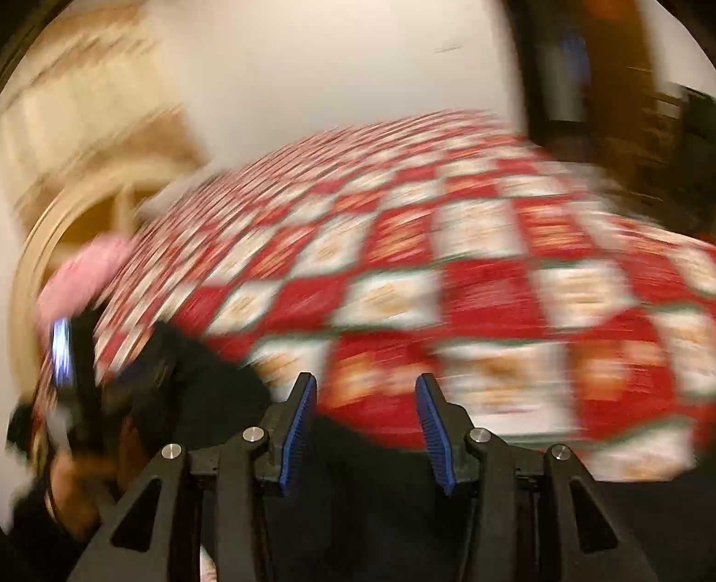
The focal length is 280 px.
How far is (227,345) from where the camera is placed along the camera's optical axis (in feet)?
1.034

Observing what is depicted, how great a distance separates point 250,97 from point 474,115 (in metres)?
1.561

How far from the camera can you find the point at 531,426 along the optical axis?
15.0cm

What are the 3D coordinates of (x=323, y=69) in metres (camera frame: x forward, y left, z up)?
(1.498, 0.248, 1.536)

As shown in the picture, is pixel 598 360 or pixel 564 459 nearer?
pixel 564 459

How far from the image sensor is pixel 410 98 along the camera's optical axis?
1605 millimetres

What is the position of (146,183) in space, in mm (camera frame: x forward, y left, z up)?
(1318, 1325, 692)

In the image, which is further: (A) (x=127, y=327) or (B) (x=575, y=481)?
(A) (x=127, y=327)

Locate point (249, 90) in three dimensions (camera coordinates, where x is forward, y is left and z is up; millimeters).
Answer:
(1561, 790, 1465)

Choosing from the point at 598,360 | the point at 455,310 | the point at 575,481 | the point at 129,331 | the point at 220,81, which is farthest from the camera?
the point at 220,81

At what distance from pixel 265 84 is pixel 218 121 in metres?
0.450

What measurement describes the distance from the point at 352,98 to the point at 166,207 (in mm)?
1407

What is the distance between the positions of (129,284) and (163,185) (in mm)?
1147

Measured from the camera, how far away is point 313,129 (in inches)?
70.60

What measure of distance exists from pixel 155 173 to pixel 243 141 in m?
0.723

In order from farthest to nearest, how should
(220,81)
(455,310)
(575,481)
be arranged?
(220,81), (455,310), (575,481)

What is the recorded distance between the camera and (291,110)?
169.7 cm

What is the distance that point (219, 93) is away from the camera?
1.537 m

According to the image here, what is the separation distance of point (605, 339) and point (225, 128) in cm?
235.1

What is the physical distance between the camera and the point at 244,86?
1536 mm

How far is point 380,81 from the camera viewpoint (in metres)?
1.544

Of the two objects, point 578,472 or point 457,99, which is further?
point 457,99

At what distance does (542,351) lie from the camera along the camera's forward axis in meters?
0.189
